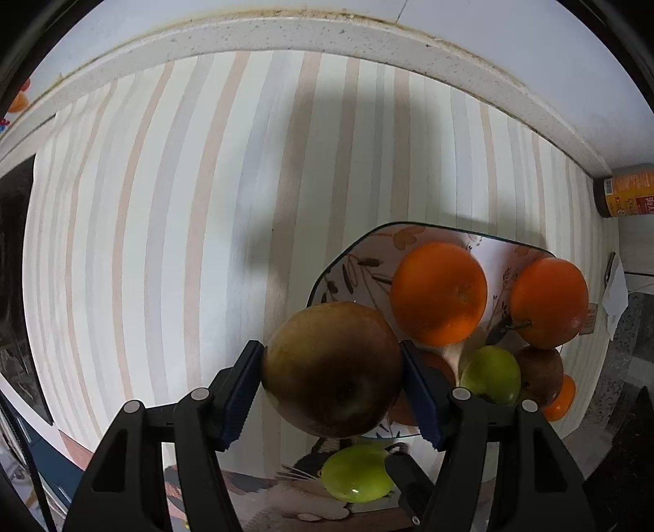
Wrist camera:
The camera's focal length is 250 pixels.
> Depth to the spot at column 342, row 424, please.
8.3 cm from the camera.
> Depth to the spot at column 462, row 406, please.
6.1 cm from the camera.
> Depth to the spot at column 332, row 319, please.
9.1 cm from the camera.
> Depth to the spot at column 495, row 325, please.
18.5 cm from the camera.
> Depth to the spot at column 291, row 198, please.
16.7 cm from the camera.
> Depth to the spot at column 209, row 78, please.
14.8 cm from the camera.
